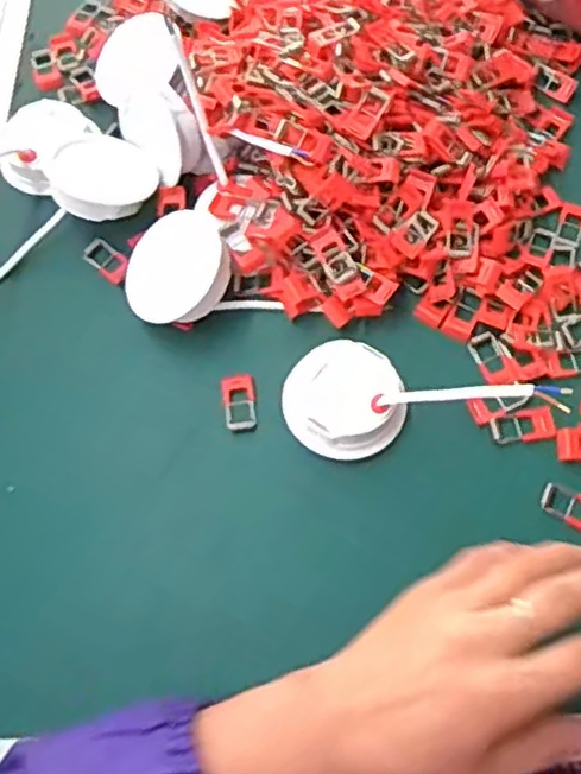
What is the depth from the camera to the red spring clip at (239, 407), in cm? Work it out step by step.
Edge pixels: (237, 374), (243, 432)
Physical span across the view ≈ 3.5 cm
Span in pixels = √((243 - 237)² + (432 - 374)²) = 58 px
Focal length ≈ 780 px
Depth = focal length · physical span / span in pixels = 780 · 3.5 / 58 = 47.1 cm
